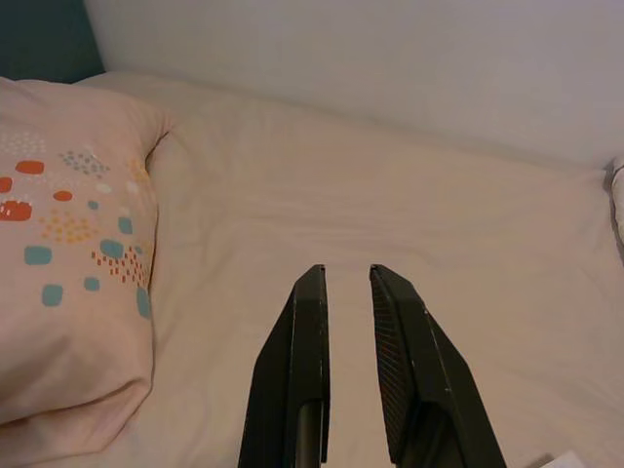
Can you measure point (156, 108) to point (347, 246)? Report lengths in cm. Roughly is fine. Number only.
49

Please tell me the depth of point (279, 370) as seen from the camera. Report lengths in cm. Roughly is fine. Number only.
7

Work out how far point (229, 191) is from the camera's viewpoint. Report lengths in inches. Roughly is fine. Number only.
26

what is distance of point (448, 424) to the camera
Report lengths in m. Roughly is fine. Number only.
0.06

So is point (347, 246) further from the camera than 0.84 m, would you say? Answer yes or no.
no

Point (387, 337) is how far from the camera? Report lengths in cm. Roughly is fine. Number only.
9

